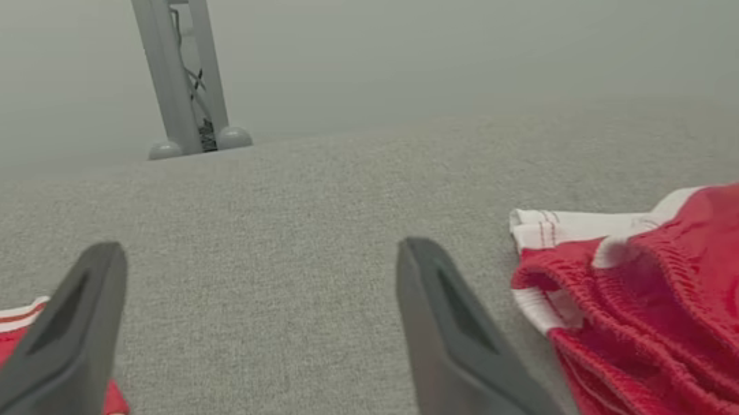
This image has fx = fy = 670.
Prompt: What is the Euclidean distance between the spot at pixel (579,85) and the spot at pixel (197,217)? (Unit: cm) Format: JSON
Response: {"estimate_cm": 54.1}

Prompt: Between the spot at pixel (217,126) and the spot at pixel (38,224), how far is it? (Unit: cm) Format: JSON
Response: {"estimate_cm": 38.0}

Prompt: The spot at pixel (149,236) further away than the spot at pixel (579,85)? Format: JSON
Response: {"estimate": false}

Prompt: Say which is nearer to the lens: the spot at pixel (197,217) or the spot at pixel (217,126). Format: JSON
Response: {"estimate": "spot at pixel (197,217)"}

Prompt: Where along the depth axis is the spot at pixel (465,243), counting from the camera? (Unit: cm) Format: JSON
Response: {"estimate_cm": 32.4}

